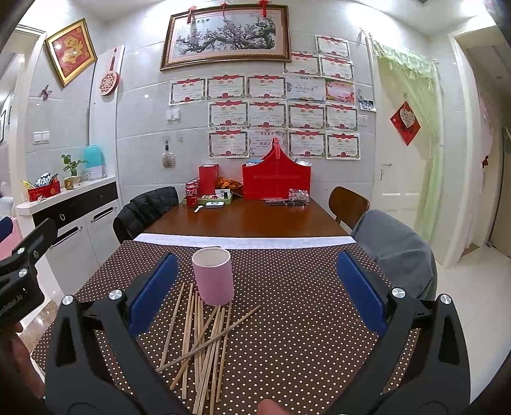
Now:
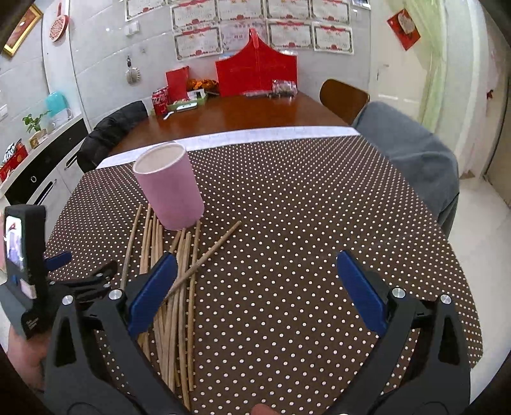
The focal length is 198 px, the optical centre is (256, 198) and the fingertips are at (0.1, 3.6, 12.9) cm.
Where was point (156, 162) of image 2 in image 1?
[209, 259]
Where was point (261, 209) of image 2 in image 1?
[274, 299]
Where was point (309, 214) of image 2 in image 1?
[311, 305]
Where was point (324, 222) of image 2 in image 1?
[321, 311]
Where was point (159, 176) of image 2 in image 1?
[211, 270]
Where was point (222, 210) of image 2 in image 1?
[247, 297]
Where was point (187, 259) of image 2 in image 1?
[222, 324]
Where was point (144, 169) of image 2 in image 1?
[198, 261]
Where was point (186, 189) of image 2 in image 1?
[227, 281]
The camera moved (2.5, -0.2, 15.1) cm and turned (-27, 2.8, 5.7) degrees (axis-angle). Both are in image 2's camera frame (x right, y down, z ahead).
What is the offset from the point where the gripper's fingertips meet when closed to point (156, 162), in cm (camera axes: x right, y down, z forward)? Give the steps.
In image 1: (209, 259)
Lens distortion: too large to triangulate
Depth by eye ≈ 26.1 cm
Right of the camera ≈ -14.8 cm
Down from the camera ≈ -5.2 cm
From the fingertips = (right, down, depth) − fingertips = (-14.8, -5.2, 26.1) − (0.1, 3.6, 12.9) = (-14.9, -8.8, 13.2) cm
If I closed now, would that point be between the fingertips? no
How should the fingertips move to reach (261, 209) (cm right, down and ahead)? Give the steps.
In image 1: (274, 299)
Lens distortion: too large to triangulate
Depth by eye ≈ 30.0 cm
Right of the camera = (x − centre x) × depth / focal length = (261 − 256) × 30.0 / 198 = 0.8 cm
Down from the camera = (y − centre y) × depth / focal length = (209 − 198) × 30.0 / 198 = 1.7 cm
From the fingertips = (right, down, depth) − fingertips = (0.8, 1.7, 30.0) − (0.1, 3.6, 12.9) = (0.7, -1.9, 17.1) cm
If I closed now, would that point be between the fingertips? no
